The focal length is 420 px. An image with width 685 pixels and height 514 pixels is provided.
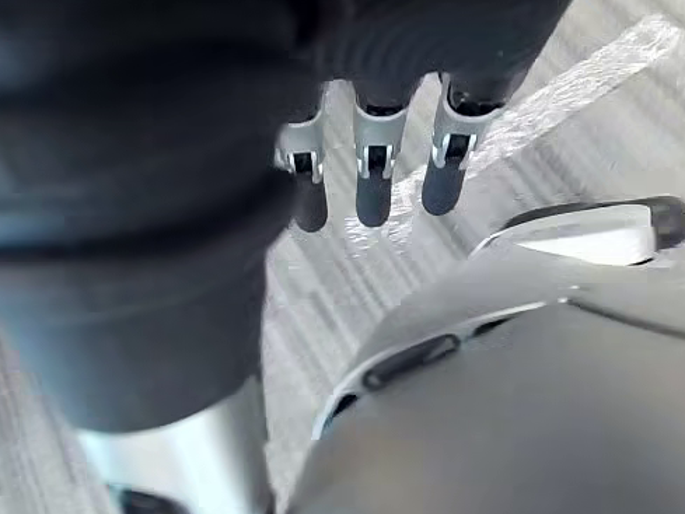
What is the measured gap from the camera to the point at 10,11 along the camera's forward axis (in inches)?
1.49

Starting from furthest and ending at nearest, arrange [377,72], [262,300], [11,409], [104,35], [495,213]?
[11,409], [495,213], [377,72], [262,300], [104,35]

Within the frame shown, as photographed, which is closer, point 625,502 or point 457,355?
point 625,502

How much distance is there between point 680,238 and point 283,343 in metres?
0.494

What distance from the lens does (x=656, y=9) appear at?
580mm

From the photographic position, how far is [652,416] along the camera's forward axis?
87 mm

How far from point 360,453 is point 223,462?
0.041 meters

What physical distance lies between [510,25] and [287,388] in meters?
0.552

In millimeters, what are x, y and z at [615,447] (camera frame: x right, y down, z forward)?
(54, 38, 84)

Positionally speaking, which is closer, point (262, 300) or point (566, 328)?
point (262, 300)

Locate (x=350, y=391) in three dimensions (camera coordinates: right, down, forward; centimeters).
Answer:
(0.2, 3.7, 11.3)

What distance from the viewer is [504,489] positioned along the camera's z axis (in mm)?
81

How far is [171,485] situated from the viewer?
6.1cm

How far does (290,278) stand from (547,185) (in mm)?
356

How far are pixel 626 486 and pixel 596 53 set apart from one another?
2.117 feet

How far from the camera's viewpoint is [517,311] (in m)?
0.123

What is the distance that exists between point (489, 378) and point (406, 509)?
39 mm

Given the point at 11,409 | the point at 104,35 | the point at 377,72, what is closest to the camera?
the point at 104,35

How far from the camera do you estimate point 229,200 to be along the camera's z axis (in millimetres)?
51

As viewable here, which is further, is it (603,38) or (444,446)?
(603,38)

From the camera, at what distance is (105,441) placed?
59 millimetres

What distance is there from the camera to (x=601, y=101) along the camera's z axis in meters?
0.565

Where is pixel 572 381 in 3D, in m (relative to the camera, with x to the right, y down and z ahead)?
(0.053, 0.029, 0.098)
